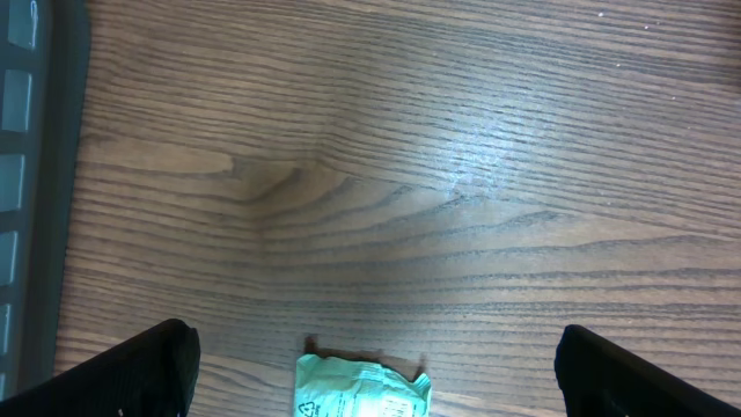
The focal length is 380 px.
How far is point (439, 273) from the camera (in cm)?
21.8
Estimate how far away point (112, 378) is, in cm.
6.9
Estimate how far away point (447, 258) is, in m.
0.217
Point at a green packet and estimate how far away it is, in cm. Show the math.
Position in the image: (345, 388)
Edges: (295, 385), (430, 385)
Apparent span = 430 - 295 = 135 px
Physical span ~ 7.6 cm
Depth = focal length * physical span / apparent span = 380 * 7.6 / 135 = 21.4 cm
